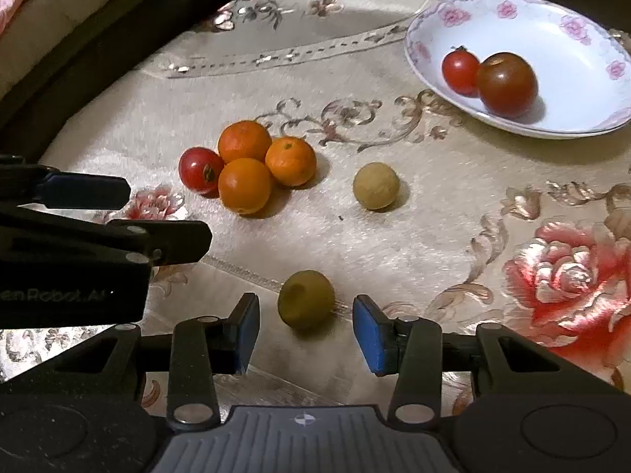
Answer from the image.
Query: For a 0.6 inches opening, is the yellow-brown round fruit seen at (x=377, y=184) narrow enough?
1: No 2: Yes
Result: 1
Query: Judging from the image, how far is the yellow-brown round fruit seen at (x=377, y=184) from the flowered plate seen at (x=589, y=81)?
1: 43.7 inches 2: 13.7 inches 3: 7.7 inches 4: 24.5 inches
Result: 3
